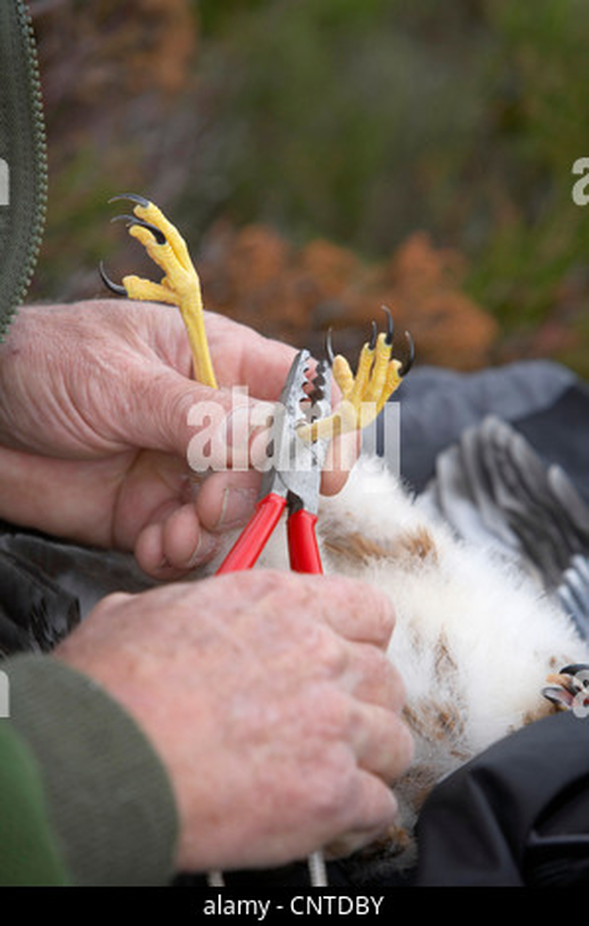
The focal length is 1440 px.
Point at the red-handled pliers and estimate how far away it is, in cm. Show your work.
Position in the image: (290, 473)
Endpoints: (249, 568), (308, 351)
Size in pixels = √((308 − 249)² + (568 − 351)²) = 225 px
Actual size ≈ 8.0 cm
Depth = focal length × actual size / size in pixels = 1440 × 8.0 / 225 = 51.2 cm
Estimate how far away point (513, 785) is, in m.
0.47
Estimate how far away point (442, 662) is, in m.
0.51
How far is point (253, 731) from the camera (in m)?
0.43
